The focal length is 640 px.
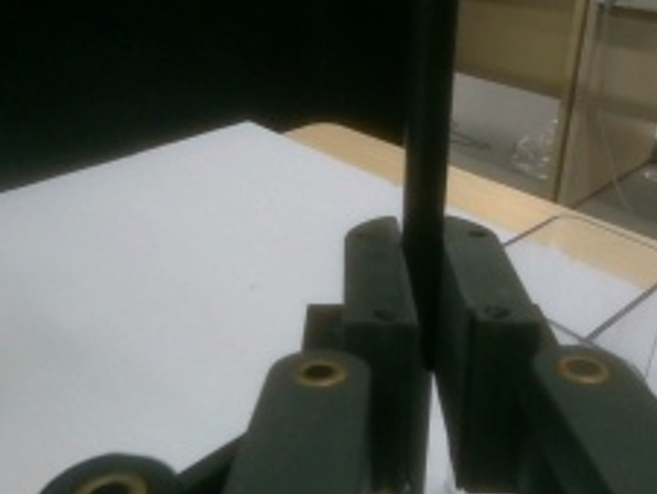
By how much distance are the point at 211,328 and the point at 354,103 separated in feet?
3.32

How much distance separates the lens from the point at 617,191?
1891 mm

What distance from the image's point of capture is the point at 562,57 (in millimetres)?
1573

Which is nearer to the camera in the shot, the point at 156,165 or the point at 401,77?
the point at 156,165

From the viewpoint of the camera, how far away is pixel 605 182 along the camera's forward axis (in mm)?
1852

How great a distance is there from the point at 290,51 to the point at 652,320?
100.9 centimetres

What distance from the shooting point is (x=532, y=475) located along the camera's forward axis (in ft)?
0.24

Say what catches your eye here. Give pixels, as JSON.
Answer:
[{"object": "stick", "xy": [433, 97]}, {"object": "box", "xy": [649, 317]}]

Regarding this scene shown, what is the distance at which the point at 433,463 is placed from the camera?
26.2cm

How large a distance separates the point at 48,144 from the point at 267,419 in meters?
0.90

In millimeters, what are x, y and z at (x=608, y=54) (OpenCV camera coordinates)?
(677, -465, 1485)

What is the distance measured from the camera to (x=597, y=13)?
4.766 ft

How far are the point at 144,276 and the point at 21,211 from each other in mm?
136

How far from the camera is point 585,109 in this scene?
63.08 inches

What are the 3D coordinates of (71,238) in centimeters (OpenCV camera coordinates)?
(-16.8, -0.6, 42.6)

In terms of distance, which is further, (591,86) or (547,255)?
(591,86)

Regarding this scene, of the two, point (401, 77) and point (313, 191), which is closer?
point (313, 191)

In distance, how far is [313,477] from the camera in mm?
55
